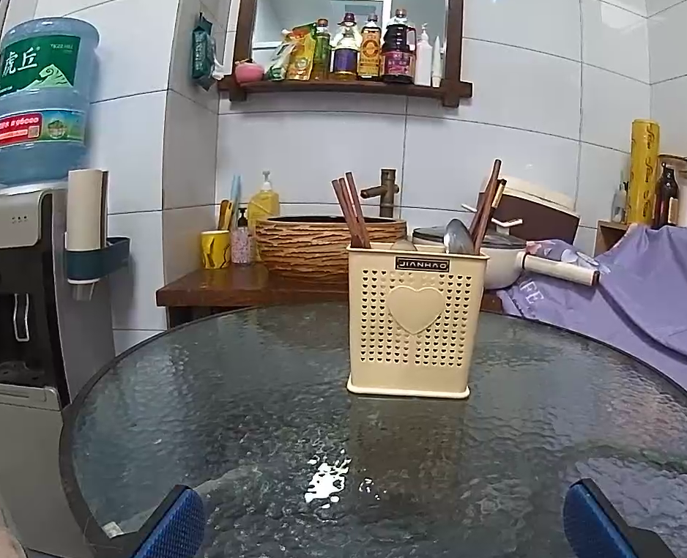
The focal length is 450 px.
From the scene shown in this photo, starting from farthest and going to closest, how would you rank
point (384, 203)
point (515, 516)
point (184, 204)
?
1. point (384, 203)
2. point (184, 204)
3. point (515, 516)

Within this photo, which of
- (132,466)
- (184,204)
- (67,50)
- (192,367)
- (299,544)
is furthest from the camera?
(184,204)

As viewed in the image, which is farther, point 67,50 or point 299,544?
point 67,50

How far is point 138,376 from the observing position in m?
0.50

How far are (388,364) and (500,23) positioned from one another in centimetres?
133.2

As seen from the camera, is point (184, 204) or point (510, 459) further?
point (184, 204)

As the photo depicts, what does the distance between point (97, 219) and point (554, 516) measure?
91.0 cm

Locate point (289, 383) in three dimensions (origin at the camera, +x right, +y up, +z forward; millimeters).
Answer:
(-62, -116, 495)

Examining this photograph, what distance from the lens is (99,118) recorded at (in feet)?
3.17

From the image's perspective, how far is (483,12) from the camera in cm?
125.9

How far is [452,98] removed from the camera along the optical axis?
4.206 ft

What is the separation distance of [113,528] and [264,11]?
150.0 centimetres

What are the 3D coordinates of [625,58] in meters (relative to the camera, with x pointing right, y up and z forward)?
(0.968, 0.855, 1.251)

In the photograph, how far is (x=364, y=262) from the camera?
440mm

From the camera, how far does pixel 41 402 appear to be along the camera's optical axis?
80.0cm

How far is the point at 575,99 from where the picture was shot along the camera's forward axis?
130.0 centimetres

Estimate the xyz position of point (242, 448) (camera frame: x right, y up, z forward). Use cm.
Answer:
(-8.9, -14.1, 35.7)

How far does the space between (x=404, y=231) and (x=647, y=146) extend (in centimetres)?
84.6

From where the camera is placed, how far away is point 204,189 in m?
1.29

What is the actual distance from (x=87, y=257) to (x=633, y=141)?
1534mm

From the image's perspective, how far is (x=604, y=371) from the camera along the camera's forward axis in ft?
1.79

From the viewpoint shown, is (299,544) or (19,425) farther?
(19,425)

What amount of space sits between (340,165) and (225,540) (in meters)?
1.24
